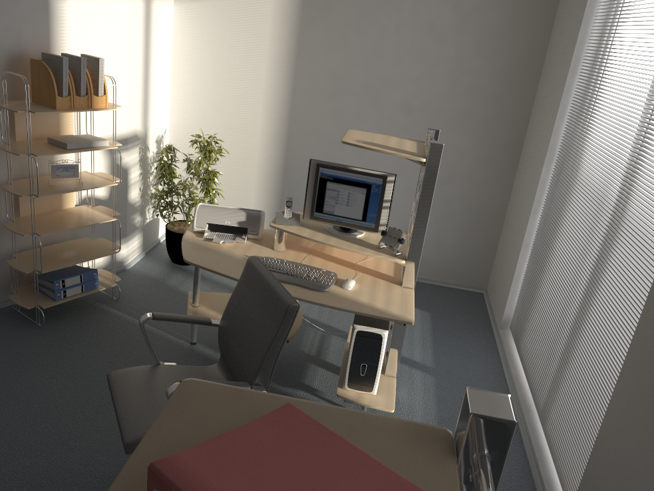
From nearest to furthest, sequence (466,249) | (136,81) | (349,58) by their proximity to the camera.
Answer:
1. (136,81)
2. (349,58)
3. (466,249)

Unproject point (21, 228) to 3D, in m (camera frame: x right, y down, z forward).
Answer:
(-1.89, -0.11, 3.66)

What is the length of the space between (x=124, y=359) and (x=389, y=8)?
3.23m

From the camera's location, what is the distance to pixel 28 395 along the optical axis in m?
3.18

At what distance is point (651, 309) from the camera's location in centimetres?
218

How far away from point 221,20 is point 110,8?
1.06 meters

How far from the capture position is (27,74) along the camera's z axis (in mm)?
3653

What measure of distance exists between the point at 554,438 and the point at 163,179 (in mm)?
3323

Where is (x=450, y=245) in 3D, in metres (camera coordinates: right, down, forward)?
(1.09, 0.00, 5.19)

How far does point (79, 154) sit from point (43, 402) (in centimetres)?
178

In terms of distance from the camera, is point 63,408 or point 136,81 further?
point 136,81

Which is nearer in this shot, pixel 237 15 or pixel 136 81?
pixel 136 81

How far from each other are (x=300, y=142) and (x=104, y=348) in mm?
2356

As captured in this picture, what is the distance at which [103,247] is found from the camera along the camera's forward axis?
13.7ft

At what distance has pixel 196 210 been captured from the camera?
3.69 m

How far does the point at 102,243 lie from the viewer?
13.9 feet

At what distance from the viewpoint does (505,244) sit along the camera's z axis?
4845 millimetres

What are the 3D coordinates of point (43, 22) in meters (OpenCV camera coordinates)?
(-1.74, -1.37, 3.63)

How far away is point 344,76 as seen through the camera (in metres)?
4.82

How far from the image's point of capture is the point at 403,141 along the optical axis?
3.48 m

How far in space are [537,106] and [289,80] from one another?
1.99 metres

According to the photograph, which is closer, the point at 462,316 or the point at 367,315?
the point at 367,315

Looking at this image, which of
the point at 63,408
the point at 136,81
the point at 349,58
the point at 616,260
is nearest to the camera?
the point at 616,260
